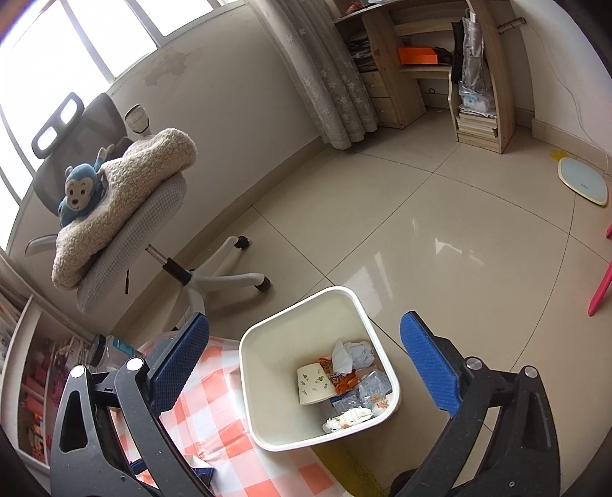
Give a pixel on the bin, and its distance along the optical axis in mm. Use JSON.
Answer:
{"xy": [268, 382], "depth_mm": 380}

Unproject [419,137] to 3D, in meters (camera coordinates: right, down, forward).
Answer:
(0.575, -0.576, 1.006)

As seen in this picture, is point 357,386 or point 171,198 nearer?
point 357,386

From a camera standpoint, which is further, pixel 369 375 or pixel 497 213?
pixel 497 213

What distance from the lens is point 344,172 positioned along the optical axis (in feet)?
3.563

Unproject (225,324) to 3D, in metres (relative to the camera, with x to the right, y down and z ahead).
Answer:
(-0.299, 0.276, 0.809)

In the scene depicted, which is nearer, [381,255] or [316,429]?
[316,429]

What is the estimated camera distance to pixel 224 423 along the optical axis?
0.957 feet

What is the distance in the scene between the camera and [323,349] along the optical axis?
46.8 cm

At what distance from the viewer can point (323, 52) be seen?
80.1cm

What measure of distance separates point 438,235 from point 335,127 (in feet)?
2.481

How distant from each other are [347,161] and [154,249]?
0.973 m

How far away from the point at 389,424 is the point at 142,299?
57.10 inches

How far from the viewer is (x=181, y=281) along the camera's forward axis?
791 mm

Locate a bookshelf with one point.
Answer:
(478, 77)

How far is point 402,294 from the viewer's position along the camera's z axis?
0.586 meters

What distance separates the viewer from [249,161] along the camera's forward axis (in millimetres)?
1213

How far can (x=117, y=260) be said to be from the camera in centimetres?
41.5

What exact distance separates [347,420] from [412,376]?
0.196 metres

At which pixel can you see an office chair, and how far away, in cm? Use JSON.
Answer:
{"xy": [145, 214], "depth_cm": 44.2}
